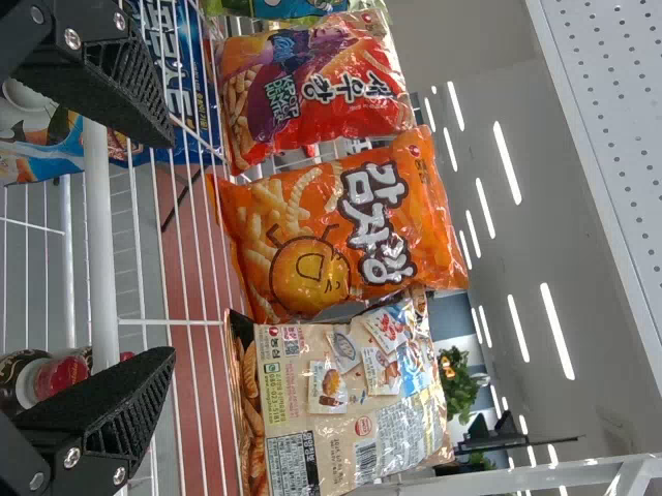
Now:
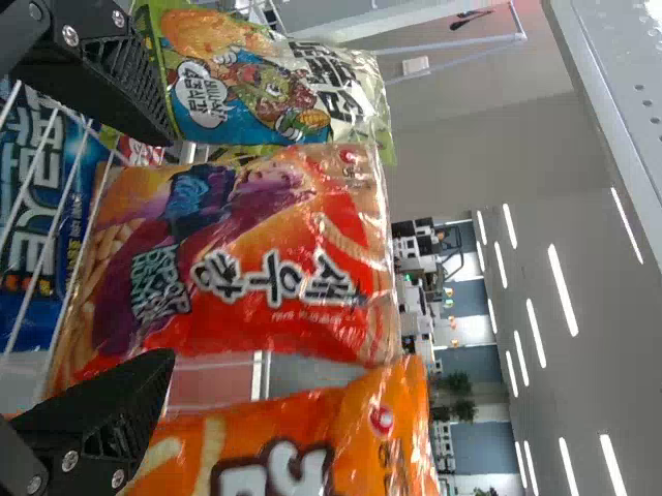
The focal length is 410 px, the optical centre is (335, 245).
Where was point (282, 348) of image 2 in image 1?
[353, 131]
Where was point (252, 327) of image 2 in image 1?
[337, 118]
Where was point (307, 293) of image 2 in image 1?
[367, 93]
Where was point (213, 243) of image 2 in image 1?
[312, 71]
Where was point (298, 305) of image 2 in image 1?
[363, 100]
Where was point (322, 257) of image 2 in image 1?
[371, 74]
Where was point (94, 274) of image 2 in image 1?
[239, 100]
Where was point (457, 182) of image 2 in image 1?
[407, 65]
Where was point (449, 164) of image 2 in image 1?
[398, 47]
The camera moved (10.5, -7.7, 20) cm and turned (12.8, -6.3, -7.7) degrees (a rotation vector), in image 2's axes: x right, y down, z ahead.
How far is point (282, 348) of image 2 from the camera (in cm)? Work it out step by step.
In image 1: (353, 131)
Lens distortion: small
With the camera's turn undone = (353, 131) rotated by (-12.8, 6.3, 7.7) degrees = (406, 231)
Shift in x = 406 - 282 = 124 px
Pixels from centre = 406 - 335 = 71 px
Depth = (focal length · move right - pixels from centre · move ahead) / shift = (410 · 10.5 - 71 · 20) / 124 = (4305 - 1420) / 124 = 2885 / 124 = 23.3 cm
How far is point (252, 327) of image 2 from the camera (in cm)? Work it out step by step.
In image 1: (337, 118)
Lens distortion: small
With the camera's turn undone = (337, 118) rotated by (-12.8, 6.3, 7.7) degrees = (392, 217)
Shift in x = 392 - 252 = 140 px
Pixels from centre = 392 - 335 = 57 px
Depth = (focal length · move right - pixels from centre · move ahead) / shift = (410 · 10.5 - 57 · 20) / 140 = (4305 - 1140) / 140 = 3165 / 140 = 22.6 cm
